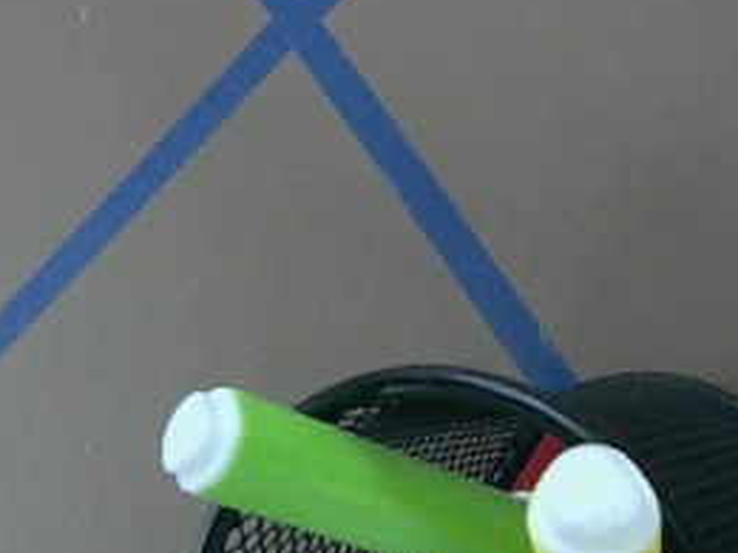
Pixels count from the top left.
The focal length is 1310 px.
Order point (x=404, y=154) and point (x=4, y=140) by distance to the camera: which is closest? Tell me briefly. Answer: Of point (x=404, y=154) and point (x=4, y=140), the lower depth value goes to point (x=404, y=154).
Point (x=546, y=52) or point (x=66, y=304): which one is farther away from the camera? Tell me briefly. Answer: Looking at point (x=546, y=52) and point (x=66, y=304), the one further back is point (x=66, y=304).
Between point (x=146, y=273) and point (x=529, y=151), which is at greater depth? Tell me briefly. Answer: Looking at point (x=146, y=273) and point (x=529, y=151), the one further back is point (x=146, y=273).
